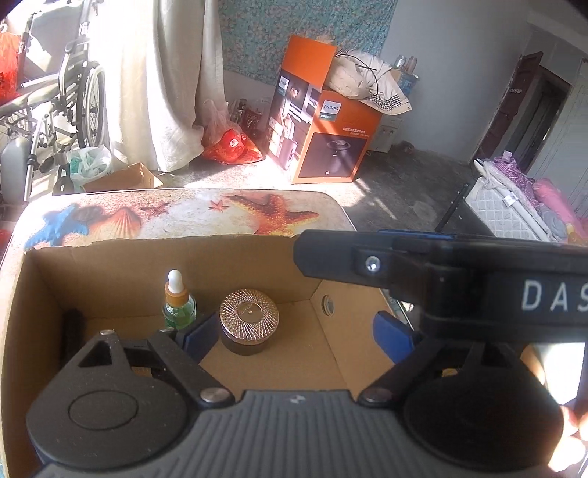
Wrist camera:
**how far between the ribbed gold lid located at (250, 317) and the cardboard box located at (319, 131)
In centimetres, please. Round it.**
117 centimetres

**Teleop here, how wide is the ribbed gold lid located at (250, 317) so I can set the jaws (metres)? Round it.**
0.06 metres

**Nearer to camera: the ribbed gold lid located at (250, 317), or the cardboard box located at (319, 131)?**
The ribbed gold lid

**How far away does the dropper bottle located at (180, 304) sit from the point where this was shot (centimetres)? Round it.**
22 centimetres

